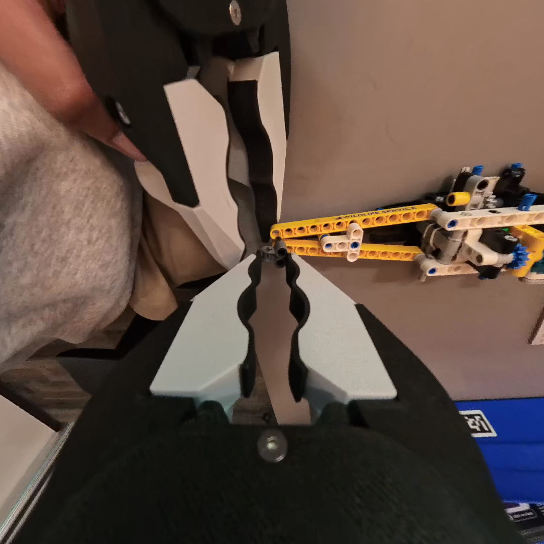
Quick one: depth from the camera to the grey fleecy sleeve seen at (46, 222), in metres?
0.129 metres
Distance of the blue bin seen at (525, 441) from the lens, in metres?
0.260 metres
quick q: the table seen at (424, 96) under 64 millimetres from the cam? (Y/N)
N
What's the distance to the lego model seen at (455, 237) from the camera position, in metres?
0.140 metres
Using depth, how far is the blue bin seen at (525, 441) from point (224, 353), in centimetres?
38.1 centimetres
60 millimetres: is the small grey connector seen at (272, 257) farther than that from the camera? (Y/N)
Y
